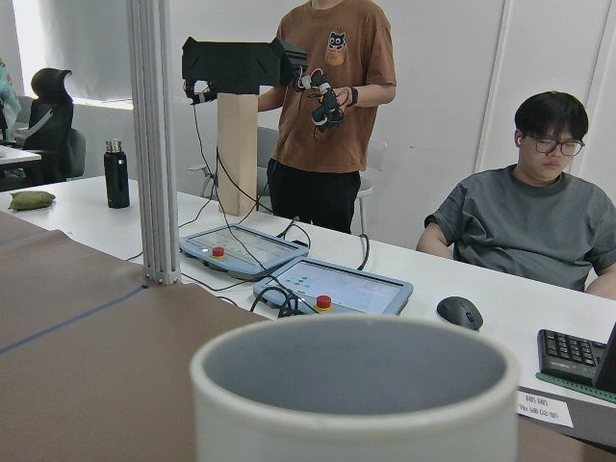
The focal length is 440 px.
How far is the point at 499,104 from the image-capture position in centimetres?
217.1

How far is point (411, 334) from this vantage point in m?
0.150

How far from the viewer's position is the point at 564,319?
3.068ft

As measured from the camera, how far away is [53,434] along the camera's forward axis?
0.453m

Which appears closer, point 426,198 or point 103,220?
point 103,220

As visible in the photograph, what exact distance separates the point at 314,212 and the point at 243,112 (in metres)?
0.557

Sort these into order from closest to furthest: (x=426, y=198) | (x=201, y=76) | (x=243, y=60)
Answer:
(x=243, y=60) < (x=201, y=76) < (x=426, y=198)

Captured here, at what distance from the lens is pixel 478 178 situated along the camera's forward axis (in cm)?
149.2

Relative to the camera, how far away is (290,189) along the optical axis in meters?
1.824

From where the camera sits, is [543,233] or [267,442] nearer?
[267,442]

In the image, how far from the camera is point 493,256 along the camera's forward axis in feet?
4.458

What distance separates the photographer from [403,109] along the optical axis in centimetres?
241.3

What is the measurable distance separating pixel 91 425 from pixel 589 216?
55.28 inches

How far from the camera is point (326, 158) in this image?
172.5 centimetres

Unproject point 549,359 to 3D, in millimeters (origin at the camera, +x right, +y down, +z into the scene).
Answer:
(416, 226, 771)

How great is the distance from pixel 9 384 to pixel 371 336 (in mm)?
541

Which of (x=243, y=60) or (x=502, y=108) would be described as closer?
(x=243, y=60)

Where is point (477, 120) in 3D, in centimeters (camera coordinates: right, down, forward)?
(84.8, -54.7, 223.8)

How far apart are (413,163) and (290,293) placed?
175.2cm

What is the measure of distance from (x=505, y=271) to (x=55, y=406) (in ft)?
3.925

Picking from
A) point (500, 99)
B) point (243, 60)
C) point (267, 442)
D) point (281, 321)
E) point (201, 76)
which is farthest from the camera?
point (500, 99)

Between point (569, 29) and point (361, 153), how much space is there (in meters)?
1.114

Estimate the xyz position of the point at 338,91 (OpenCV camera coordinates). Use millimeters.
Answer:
(102, -482, 1557)
